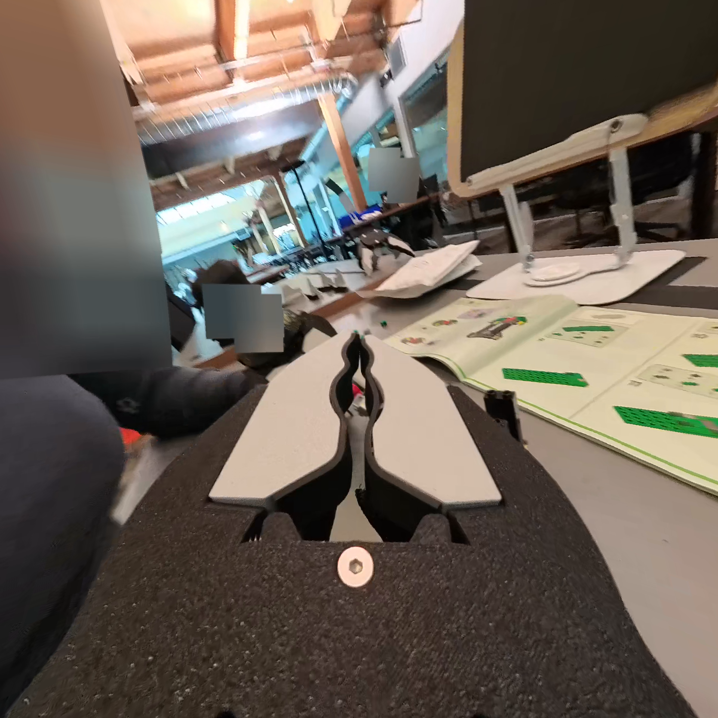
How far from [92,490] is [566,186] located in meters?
2.068

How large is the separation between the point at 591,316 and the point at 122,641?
1.303ft

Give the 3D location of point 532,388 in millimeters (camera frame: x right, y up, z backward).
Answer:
(146, -25, -255)

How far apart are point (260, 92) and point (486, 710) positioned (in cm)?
550.0

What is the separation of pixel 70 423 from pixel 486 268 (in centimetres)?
66.0

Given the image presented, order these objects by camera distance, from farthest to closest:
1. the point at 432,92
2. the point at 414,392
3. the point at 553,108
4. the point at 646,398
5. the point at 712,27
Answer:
the point at 432,92
the point at 553,108
the point at 712,27
the point at 646,398
the point at 414,392

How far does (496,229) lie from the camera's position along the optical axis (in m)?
4.743

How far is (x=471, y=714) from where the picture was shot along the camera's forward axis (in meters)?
0.036

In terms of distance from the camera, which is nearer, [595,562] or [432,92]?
[595,562]

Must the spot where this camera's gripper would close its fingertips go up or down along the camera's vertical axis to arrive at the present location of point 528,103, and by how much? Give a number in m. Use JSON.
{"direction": "up", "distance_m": 0.299}

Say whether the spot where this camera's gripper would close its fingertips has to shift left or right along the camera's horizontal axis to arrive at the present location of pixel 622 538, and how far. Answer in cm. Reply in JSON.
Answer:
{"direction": "right", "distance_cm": 12.6}

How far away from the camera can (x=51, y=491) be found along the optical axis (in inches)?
8.21

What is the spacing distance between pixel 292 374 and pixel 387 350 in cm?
3.6

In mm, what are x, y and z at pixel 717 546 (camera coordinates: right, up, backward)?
(154, -81, -130)

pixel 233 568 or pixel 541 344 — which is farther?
pixel 541 344

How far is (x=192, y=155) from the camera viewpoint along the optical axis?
4.290 meters

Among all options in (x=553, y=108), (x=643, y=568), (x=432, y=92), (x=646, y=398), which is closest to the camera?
(x=643, y=568)

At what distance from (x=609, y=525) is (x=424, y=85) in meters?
6.404

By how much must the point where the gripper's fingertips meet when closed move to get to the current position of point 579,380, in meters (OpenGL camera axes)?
(0.177, -0.027, -0.099)

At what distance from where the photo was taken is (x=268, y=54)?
3.747 metres

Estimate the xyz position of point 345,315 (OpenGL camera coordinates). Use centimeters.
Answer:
(-3.0, 9.8, -68.1)

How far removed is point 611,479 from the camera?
0.555ft

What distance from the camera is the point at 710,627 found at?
0.365ft

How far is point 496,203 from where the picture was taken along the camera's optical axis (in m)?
1.984

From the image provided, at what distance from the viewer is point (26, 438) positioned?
20.8 centimetres

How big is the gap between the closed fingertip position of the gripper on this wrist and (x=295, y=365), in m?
0.047

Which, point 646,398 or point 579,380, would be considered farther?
point 579,380
